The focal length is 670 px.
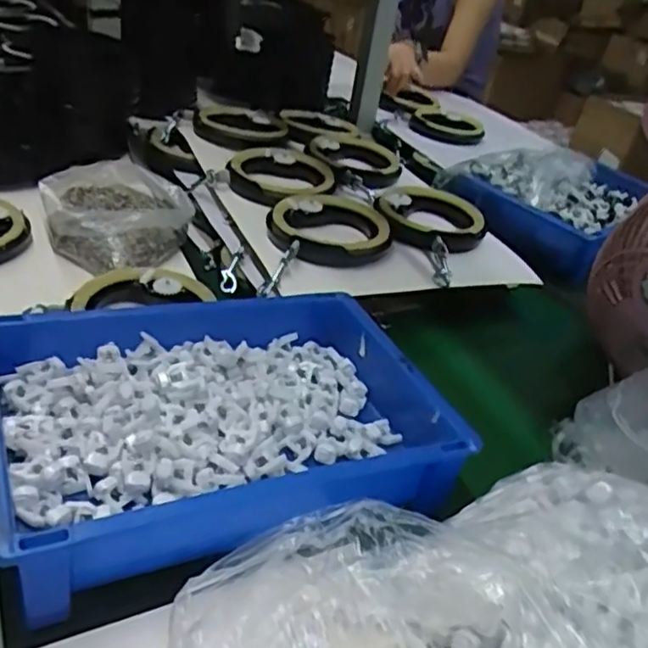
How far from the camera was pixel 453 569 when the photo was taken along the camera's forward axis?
0.34 metres

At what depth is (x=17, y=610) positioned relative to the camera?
0.34 metres

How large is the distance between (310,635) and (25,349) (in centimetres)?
27.9

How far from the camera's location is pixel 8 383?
462mm

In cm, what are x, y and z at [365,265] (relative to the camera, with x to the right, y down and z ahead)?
(4.3, -6.0, 67.7)

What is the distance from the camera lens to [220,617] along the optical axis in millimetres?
358

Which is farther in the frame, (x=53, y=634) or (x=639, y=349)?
(x=639, y=349)

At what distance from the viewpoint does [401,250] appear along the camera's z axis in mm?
704

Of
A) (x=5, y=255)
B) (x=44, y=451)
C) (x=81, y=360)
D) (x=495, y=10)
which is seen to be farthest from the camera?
(x=495, y=10)

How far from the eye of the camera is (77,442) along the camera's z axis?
43.2cm

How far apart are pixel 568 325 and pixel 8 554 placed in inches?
26.38

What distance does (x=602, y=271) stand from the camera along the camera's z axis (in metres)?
0.58

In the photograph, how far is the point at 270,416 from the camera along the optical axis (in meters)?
0.49

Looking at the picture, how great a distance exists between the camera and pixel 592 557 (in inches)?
14.40

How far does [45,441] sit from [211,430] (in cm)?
10.6

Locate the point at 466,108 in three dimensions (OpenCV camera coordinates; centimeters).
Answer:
(26.0, -39.6, 122.0)

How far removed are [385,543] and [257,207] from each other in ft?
1.55

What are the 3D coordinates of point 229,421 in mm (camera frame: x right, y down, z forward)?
(-66, 68, 465)

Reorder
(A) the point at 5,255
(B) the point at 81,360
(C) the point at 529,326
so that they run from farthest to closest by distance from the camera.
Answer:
(C) the point at 529,326 → (A) the point at 5,255 → (B) the point at 81,360

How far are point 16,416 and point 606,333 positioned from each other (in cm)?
48.3

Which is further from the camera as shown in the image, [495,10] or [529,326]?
[495,10]

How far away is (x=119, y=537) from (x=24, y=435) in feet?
0.40

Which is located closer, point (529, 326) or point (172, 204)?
point (172, 204)
